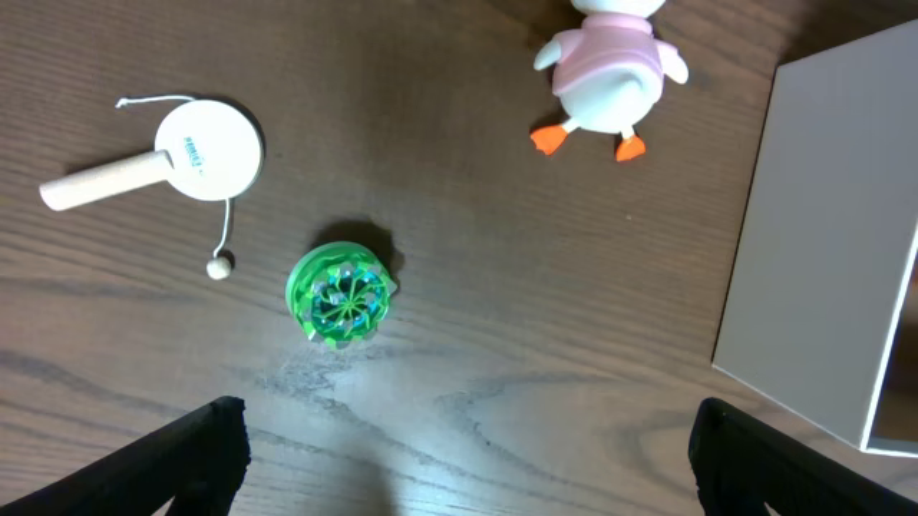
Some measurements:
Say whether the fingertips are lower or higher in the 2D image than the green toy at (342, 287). lower
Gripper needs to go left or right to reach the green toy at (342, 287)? left
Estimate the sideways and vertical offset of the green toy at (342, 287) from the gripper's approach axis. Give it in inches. left by 2.3 in / down by 1.6 in
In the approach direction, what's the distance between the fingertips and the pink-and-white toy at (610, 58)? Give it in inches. about 6.5 in
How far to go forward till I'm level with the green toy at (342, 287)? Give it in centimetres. about 12.8 cm
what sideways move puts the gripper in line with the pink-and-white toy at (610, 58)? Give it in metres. right by 0.069 m
